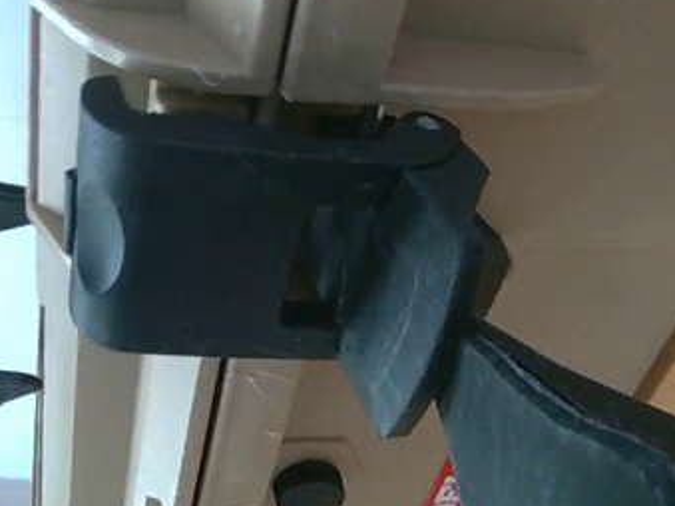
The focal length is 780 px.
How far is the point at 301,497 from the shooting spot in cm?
25.7

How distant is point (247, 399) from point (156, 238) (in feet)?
0.24

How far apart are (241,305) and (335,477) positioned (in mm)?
134

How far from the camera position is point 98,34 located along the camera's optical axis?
0.14m

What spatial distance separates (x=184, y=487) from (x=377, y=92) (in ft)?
0.40

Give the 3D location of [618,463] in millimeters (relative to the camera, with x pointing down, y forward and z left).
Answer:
(21, 83, -28)

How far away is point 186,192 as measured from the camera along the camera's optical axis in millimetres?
130

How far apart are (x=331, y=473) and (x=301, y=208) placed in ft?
0.48

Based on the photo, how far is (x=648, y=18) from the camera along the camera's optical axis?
0.19m

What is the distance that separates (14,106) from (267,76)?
79.2 centimetres

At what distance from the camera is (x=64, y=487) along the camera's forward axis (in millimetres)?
242

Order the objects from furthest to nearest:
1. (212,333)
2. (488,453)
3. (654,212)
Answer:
1. (654,212)
2. (212,333)
3. (488,453)

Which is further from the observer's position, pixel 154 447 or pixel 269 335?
pixel 154 447

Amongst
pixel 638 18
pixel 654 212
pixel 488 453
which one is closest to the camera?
pixel 488 453

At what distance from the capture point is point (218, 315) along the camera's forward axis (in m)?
0.15

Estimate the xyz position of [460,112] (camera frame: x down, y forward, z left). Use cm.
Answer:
(-3.2, 18.2, -2.8)

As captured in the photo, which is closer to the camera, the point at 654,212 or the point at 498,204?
the point at 498,204

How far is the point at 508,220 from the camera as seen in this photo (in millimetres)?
214

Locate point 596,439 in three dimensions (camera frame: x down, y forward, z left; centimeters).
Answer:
(2.0, 8.9, -2.8)

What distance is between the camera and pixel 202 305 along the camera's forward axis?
0.14m

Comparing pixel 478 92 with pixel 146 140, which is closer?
pixel 146 140

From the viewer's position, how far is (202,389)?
188 mm

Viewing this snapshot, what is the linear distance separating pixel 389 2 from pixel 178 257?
5.8 centimetres
